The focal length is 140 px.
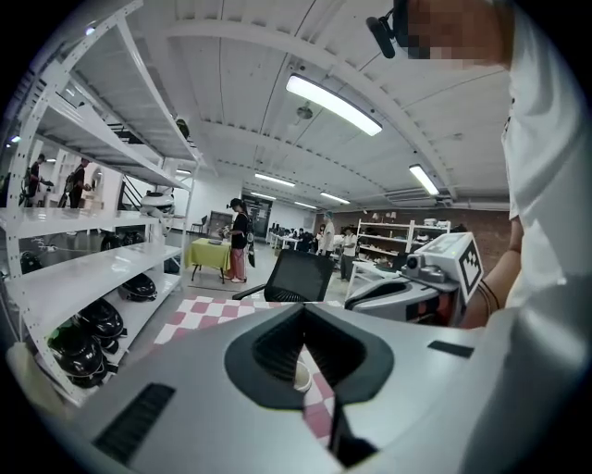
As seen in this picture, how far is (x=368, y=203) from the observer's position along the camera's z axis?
4477 millimetres

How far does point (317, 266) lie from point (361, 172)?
321.8cm

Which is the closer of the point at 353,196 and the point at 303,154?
the point at 303,154

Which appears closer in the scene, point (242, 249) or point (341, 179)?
point (242, 249)

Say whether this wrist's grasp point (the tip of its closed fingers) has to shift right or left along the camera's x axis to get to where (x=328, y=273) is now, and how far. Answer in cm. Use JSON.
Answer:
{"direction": "right", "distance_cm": 22.1}

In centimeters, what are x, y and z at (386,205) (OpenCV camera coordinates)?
(290.9, -103.9, 413.3)

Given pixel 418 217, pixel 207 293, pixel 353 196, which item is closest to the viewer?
pixel 207 293

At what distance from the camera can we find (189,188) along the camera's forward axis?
1564 millimetres

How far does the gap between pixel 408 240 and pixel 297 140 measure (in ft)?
11.975

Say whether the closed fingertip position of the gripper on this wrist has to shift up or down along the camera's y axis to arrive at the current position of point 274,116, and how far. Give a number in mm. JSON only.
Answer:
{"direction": "up", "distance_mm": 2029}

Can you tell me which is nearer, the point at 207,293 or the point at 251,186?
the point at 207,293

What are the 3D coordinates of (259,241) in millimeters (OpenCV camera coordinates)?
(-1395, 171, 4944)

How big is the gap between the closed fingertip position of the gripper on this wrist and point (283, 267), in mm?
1070

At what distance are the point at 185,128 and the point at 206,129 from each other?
1.502 metres

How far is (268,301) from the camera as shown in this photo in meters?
1.062

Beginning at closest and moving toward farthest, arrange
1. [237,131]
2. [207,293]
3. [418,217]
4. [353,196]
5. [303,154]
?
[207,293], [237,131], [303,154], [418,217], [353,196]

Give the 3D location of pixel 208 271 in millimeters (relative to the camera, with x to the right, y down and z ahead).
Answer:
(-1826, 721, 2532)

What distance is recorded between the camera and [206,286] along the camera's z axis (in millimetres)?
1972

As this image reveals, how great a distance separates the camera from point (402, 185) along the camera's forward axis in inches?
124.22

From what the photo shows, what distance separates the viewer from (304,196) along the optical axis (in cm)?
476.5

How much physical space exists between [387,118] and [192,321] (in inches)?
102.01

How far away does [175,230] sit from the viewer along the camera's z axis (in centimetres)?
447.6

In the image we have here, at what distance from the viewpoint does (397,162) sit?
91.47 inches

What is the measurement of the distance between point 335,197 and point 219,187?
426.3 centimetres

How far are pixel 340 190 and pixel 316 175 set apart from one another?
1.166 m

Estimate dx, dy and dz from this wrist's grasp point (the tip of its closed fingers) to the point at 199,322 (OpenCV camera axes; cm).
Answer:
(-36.0, 25.4, 28.2)

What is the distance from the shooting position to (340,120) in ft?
5.689
